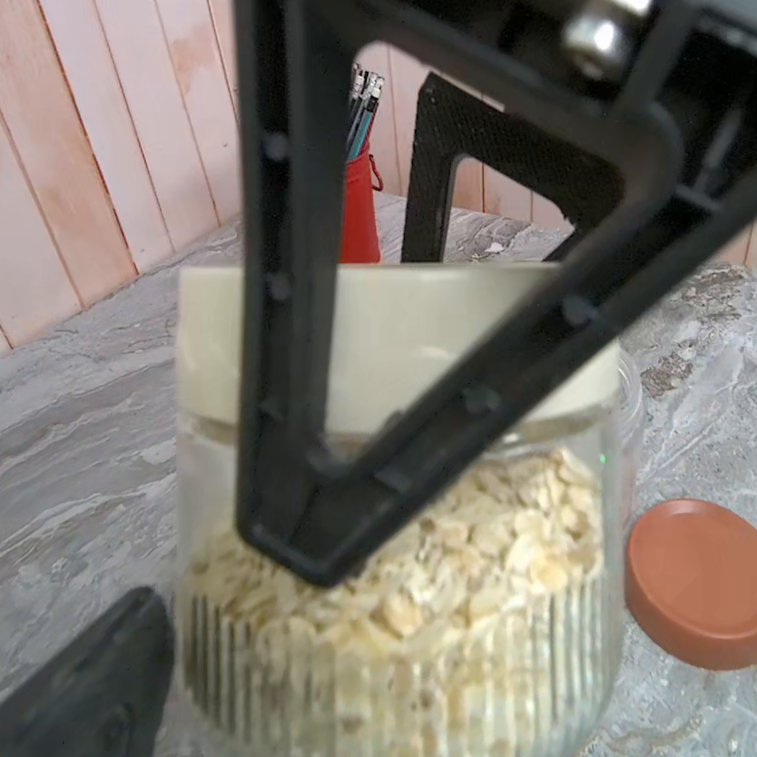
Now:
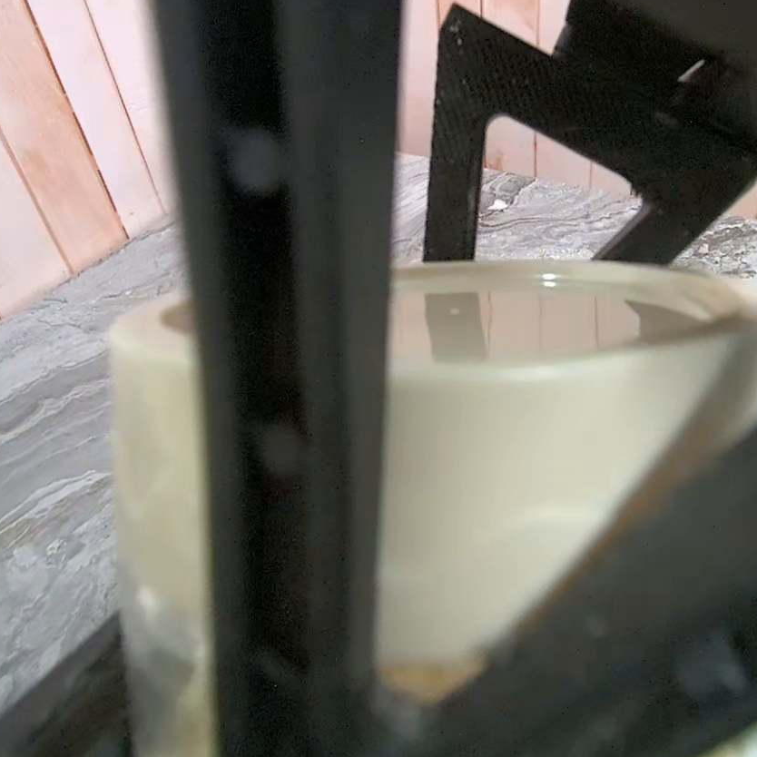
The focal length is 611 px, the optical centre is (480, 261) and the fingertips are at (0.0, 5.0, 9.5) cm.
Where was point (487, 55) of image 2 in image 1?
[453, 110]
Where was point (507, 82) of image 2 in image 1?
[467, 129]
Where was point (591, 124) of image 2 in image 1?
[529, 163]
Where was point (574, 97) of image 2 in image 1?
[517, 142]
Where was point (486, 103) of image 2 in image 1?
[451, 144]
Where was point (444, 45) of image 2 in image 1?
[422, 102]
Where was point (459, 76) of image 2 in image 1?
[432, 125]
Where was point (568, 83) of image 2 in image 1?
[513, 132]
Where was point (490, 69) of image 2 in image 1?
[455, 120]
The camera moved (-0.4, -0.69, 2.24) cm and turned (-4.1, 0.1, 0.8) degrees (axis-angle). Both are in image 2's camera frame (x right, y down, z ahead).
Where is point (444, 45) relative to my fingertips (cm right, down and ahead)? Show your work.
Same point in image 1: (422, 102)
Lens distortion: small, but non-square pixels can throw off triangulation
Estimated depth: about 10.9 cm
Right of the camera: about -0.6 cm
Down from the camera: about -3.6 cm
From the fingertips = (right, down, depth) - fingertips = (-0.6, -3.6, 10.9) - (0.0, 5.0, 9.5) = (-0.6, -8.6, 1.4) cm
Between the fingers? no
